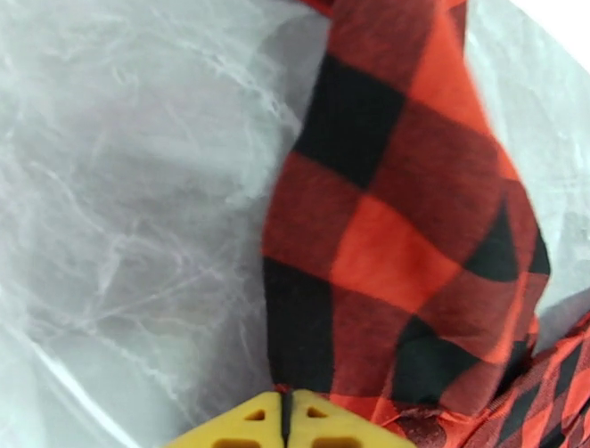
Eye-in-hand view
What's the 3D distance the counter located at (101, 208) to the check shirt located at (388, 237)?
95 mm
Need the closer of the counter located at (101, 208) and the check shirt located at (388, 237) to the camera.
The closer one is the counter.
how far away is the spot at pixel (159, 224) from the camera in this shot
Close to 111 mm.
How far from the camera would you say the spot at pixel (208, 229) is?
117 mm, roughly.
